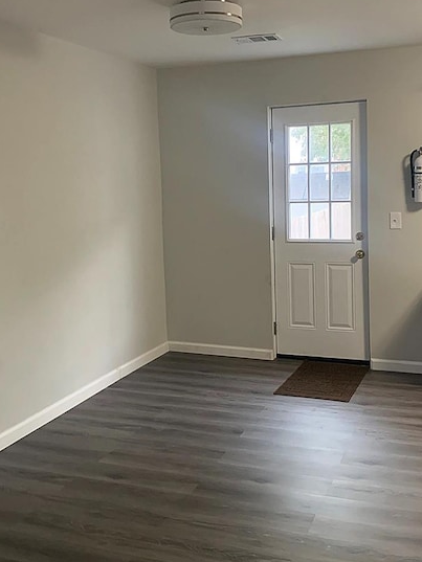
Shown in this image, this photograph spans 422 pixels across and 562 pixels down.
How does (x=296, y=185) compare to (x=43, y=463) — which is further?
(x=296, y=185)

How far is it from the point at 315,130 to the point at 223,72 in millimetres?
888

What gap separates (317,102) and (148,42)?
1452 mm

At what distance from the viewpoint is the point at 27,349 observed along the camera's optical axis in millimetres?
4204

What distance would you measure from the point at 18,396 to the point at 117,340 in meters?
1.22

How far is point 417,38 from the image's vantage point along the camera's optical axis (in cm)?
465

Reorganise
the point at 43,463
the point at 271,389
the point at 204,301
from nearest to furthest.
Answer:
the point at 43,463, the point at 271,389, the point at 204,301

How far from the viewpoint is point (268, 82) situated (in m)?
5.38

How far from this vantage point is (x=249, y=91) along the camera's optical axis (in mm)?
5445

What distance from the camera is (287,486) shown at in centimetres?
342

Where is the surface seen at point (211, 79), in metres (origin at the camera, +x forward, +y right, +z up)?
(5.55, 0.00, 1.65)

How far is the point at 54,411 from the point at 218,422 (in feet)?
3.46

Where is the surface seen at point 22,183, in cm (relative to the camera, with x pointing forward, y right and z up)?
(409, -112, 58)

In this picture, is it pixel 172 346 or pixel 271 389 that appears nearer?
pixel 271 389

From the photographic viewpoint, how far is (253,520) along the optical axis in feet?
10.2

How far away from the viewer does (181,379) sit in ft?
17.2

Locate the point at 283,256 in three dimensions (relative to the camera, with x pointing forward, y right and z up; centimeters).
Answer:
(561, 59, 20)

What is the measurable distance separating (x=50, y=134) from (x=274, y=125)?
6.31ft

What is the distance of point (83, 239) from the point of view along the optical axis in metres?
4.76

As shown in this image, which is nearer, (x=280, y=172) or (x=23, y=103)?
(x=23, y=103)

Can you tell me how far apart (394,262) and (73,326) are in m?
2.39

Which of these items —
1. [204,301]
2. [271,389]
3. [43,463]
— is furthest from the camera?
[204,301]

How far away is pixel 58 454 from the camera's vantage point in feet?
12.8
